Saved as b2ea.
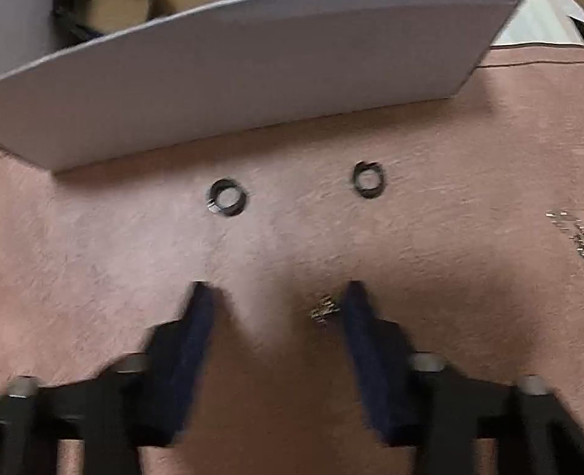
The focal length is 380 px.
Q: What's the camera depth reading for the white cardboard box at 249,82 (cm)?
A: 10.6 centimetres
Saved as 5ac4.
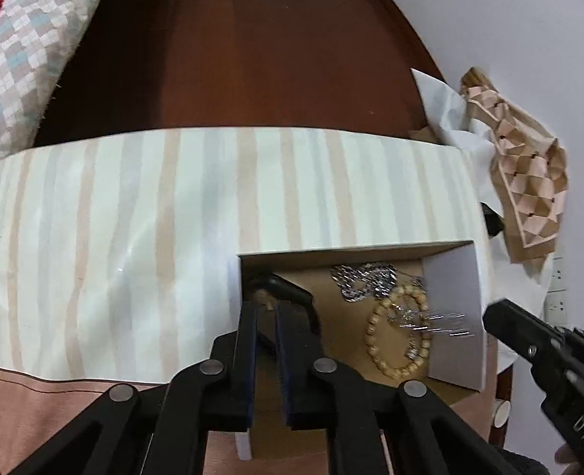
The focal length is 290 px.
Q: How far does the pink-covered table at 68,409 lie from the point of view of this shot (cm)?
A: 15.4 centimetres
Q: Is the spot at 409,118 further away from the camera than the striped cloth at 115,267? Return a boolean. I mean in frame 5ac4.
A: true
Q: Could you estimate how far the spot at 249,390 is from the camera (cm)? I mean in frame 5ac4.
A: 7.3 centimetres
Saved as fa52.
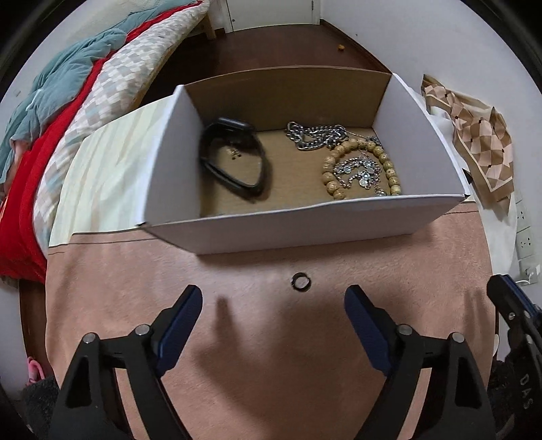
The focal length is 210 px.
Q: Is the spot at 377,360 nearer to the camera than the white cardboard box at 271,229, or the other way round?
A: the spot at 377,360
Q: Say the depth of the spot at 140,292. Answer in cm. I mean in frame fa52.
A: 14.6 centimetres
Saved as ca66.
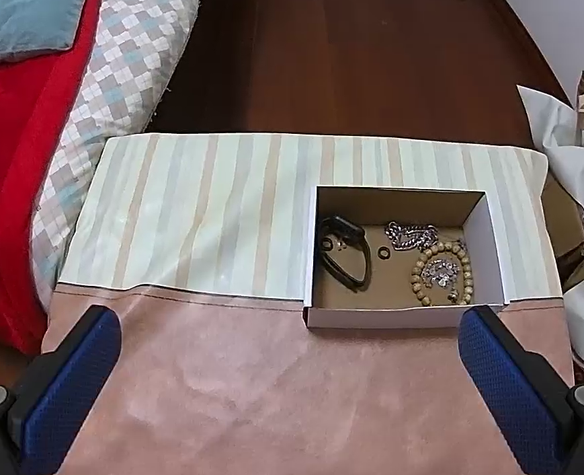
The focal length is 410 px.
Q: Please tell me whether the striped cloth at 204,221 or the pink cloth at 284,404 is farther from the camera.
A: the striped cloth
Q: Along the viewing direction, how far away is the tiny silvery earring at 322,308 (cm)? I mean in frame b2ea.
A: 13.2 centimetres
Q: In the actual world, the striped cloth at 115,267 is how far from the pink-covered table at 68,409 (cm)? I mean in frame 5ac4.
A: 13.4 centimetres
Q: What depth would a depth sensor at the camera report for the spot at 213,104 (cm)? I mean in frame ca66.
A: 113.1 centimetres
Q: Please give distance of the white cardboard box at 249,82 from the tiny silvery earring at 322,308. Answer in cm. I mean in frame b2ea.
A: 8.0 centimetres
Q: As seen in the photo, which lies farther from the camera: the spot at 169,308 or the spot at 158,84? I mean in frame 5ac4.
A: the spot at 158,84
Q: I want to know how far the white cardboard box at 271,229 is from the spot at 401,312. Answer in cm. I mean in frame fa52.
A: 11.9 centimetres
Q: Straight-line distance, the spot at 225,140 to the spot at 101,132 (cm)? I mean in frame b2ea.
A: 4.8 centimetres
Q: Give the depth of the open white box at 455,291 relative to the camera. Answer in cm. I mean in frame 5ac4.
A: 21.0 centimetres
